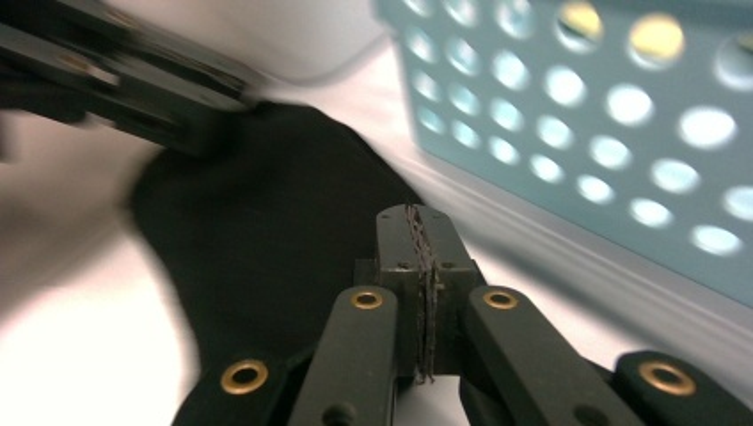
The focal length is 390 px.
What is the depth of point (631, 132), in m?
0.091
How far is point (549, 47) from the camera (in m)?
0.090
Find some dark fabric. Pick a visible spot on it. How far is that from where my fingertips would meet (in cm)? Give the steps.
Where the fingertips would meet: pixel (405, 235), depth ~ 11.2 cm
Dark fabric: pixel (254, 217), depth ~ 14.5 cm
Forward = object depth - fingertip depth = 14.5 - 11.2 = 3.3 cm
Right of the fingertips ~ -5.4 cm
Down from the fingertips ~ -0.5 cm
Total distance = sqrt(forward**2 + right**2 + down**2) = sqrt(3.3**2 + (-5.4)**2 + (-0.5)**2) = 6.3 cm
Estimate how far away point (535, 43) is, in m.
0.091
